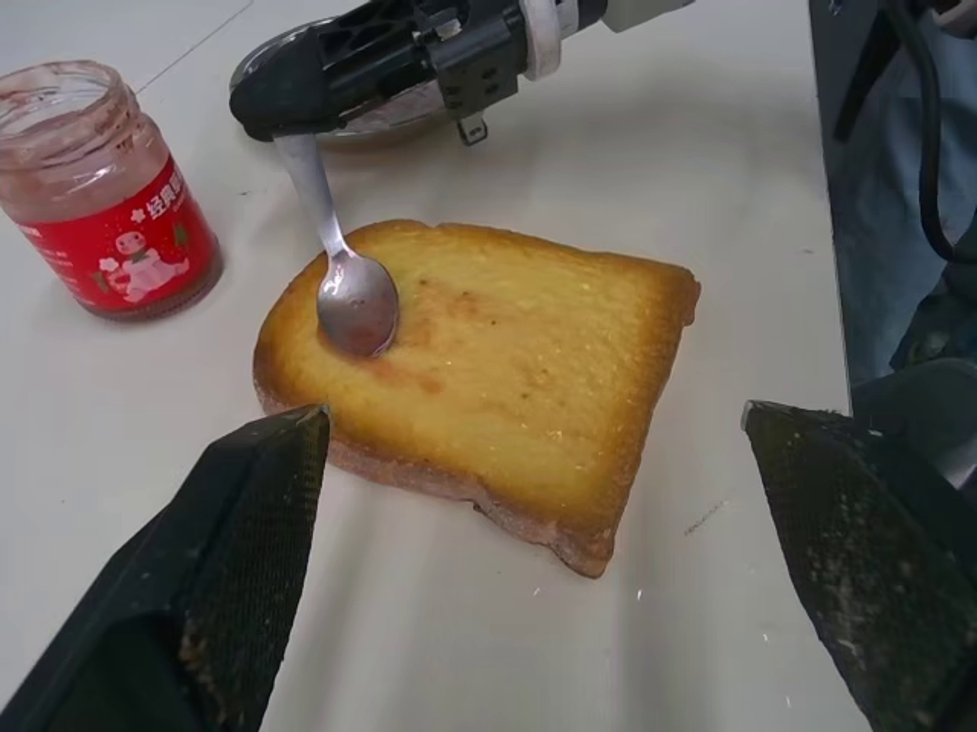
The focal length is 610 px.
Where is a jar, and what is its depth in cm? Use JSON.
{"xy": [93, 186], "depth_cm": 19.0}
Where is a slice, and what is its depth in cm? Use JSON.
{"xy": [510, 397], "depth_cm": 18.2}
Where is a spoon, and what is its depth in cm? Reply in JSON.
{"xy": [357, 308], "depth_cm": 19.3}
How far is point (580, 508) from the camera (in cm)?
15.9
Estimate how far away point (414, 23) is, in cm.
19.6
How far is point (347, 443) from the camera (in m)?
0.179
